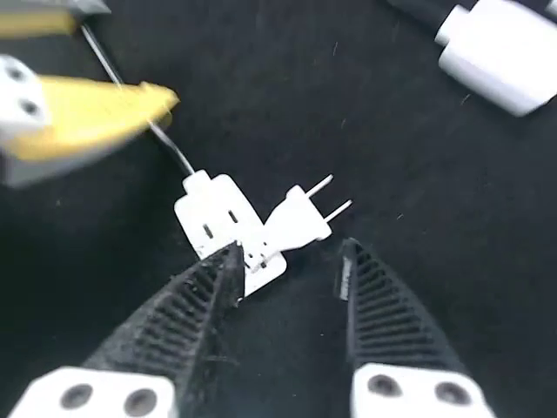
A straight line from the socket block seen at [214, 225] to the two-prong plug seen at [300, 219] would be 4 centimeters long.
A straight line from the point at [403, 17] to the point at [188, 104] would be 11 centimeters long.
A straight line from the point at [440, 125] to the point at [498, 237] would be 6 centimeters long.
